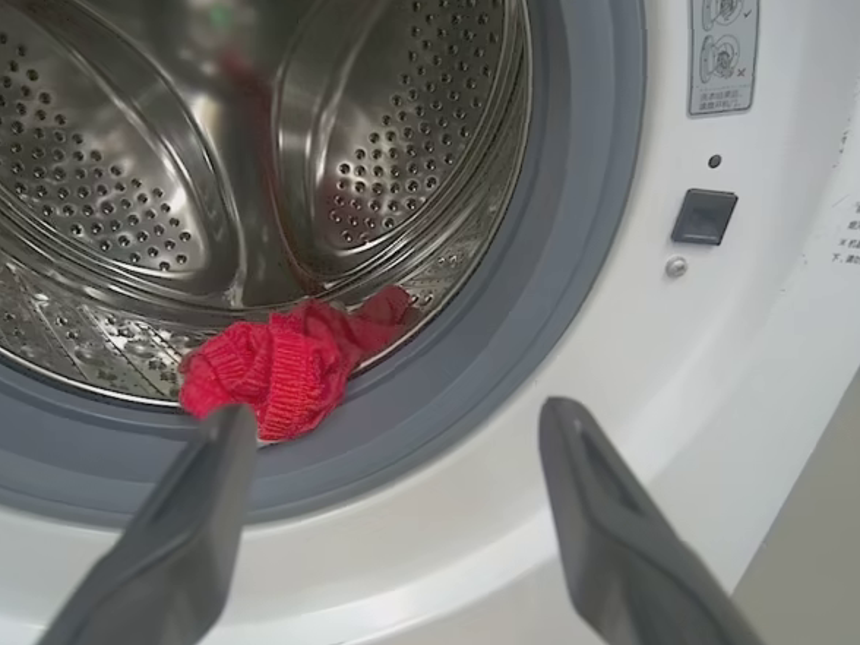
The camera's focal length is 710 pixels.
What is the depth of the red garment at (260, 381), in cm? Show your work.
Physical size ≈ 11.1 cm
Edges: (182, 406), (390, 341)
Apparent size = sqrt((390 - 182)^2 + (406 - 341)^2) = 218 px
Depth = focal length * physical size / apparent size = 710 * 11.1 / 218 = 36.2 cm
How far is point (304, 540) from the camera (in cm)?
34.6
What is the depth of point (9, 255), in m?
0.593
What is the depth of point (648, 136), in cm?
26.5
